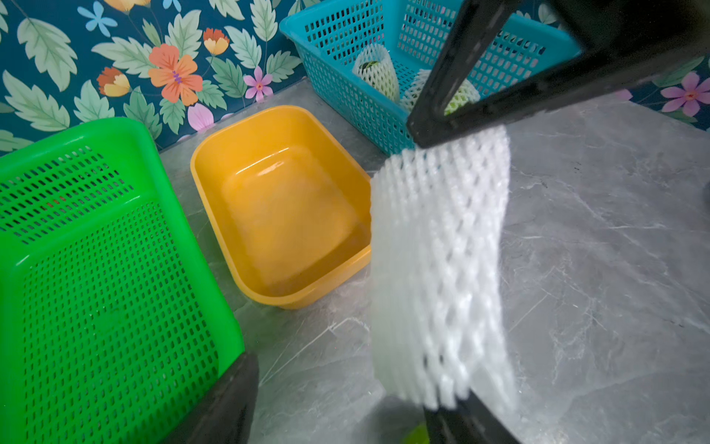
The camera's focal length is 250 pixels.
Q1. gripper pushed 6 in where it points... still short of the green perforated plastic basket located at (122,336)?
A1. no

Q2. Determine if the end effector, advanced 7 in along its pointing direction, would still be short of the yellow tub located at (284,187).
A2. yes

Q3. What lateral offset separates the green perforated plastic basket located at (122,336) from the gripper's fingertips? Answer in inches. Just the number. Use signs: + is right.
A3. -9.1

